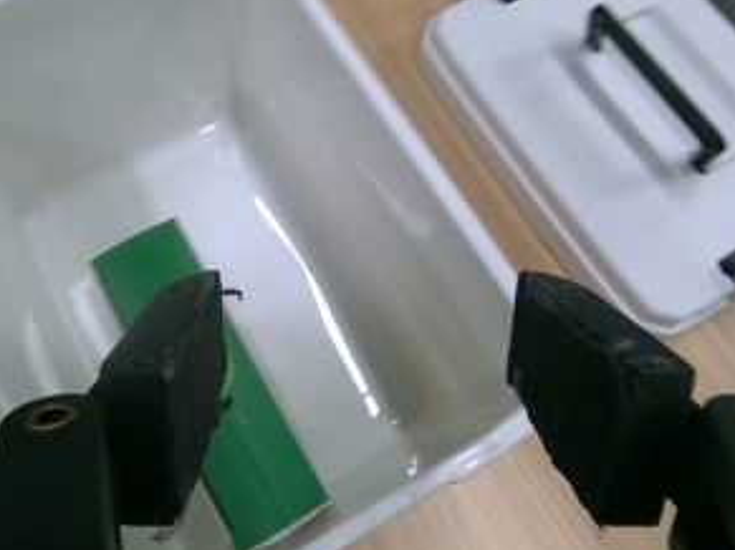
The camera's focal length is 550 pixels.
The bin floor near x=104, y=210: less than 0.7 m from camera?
yes

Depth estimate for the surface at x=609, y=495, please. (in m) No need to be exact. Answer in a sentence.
I'd say 0.08 m.

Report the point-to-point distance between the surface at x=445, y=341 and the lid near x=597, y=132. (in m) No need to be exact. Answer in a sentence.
I'd say 0.17 m.

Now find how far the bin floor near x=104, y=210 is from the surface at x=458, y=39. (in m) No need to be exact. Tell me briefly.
About 0.23 m apart.

